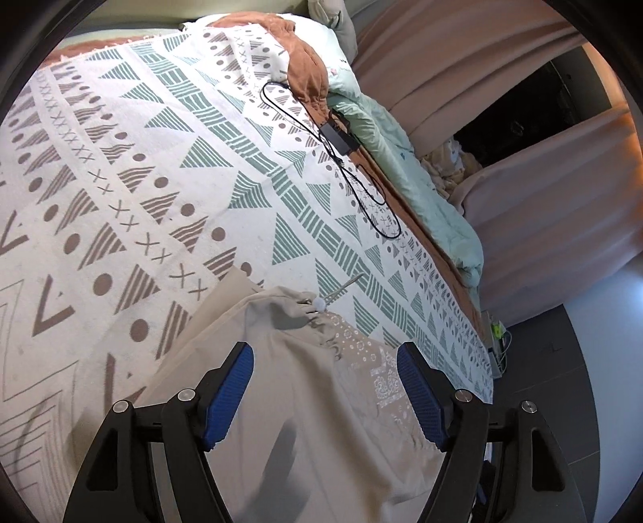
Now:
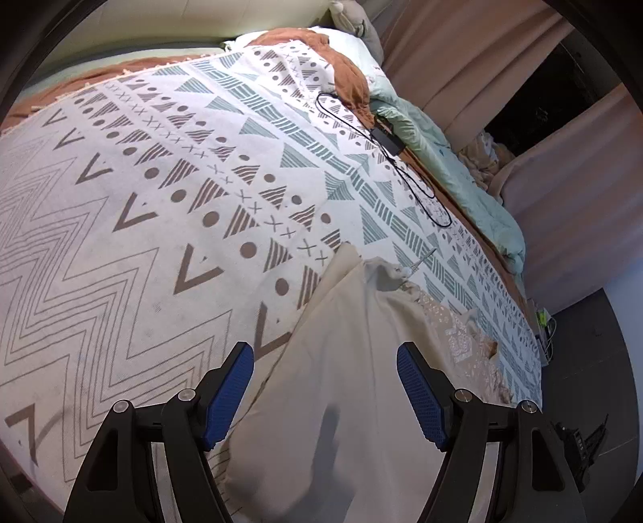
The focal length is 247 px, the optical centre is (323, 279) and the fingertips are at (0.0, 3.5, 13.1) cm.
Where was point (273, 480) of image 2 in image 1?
out of view
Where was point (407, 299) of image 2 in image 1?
[314, 340]
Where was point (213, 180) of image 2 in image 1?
[86, 191]
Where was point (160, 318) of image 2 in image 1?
[23, 363]
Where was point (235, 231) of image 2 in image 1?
[93, 259]
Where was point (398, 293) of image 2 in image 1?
[302, 333]
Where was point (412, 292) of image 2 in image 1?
[325, 330]
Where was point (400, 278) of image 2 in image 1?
[304, 315]
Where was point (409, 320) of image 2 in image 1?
[312, 370]
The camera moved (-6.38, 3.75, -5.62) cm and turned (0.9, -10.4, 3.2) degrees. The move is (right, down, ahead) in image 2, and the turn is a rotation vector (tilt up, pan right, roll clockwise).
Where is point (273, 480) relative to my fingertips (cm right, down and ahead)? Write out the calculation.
Same point in image 1: out of view, so can't triangulate
Depth ≈ 12.6 cm
Right of the camera ≈ -3.5 cm
Down from the camera ≈ 13.9 cm
From the fingertips = (right, down, depth) − fingertips = (-3.5, 13.9, 12.6) − (0.0, 3.5, 13.1) = (-3.5, 10.4, -0.5) cm
Between the fingers? no
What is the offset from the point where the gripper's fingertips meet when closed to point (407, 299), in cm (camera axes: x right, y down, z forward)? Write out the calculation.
Same point in image 1: (314, 340)
Lens distortion: small
Corrected for the turn = (314, 340) rotated by (-0.9, 10.4, -3.2) degrees = (363, 344)
Disparity in y = 344 − 299 = 45 px
Pixels from centre = 344 − 279 = 65 px
Depth = (focal length × move down − pixels from centre × move ahead) ÷ disparity = (247 × 3.75 − 65 × (-5.62)) ÷ 45 = (926.25 − (-365.3)) ÷ 45 = 1291.55 ÷ 45 = 28.7 cm
Right of the camera ≈ 10.2 cm
Down from the camera ≈ 2.4 cm
From the fingertips = (right, down, depth) − fingertips = (10.2, 2.4, 28.7) − (0.0, 3.5, 13.1) = (10.2, -1.1, 15.6) cm
Between the fingers? no
